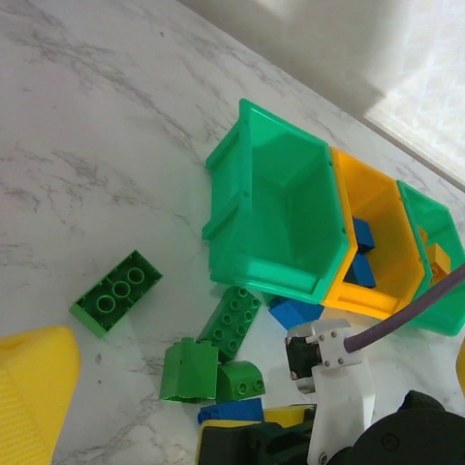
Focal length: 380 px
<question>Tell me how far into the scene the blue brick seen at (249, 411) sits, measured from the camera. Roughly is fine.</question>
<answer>29 centimeters</answer>
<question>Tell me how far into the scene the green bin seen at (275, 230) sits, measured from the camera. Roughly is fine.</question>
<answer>43 centimeters</answer>
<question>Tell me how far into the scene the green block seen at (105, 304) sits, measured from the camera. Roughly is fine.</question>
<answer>28 centimeters</answer>
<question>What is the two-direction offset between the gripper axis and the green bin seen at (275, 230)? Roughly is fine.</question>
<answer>1 centimeter to the right; 14 centimeters down</answer>
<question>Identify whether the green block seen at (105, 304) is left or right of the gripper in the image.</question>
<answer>left</answer>
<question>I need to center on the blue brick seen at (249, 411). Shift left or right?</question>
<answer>left</answer>
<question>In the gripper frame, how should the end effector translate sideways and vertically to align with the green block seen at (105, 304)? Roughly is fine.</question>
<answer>12 centimeters to the left; 11 centimeters down</answer>
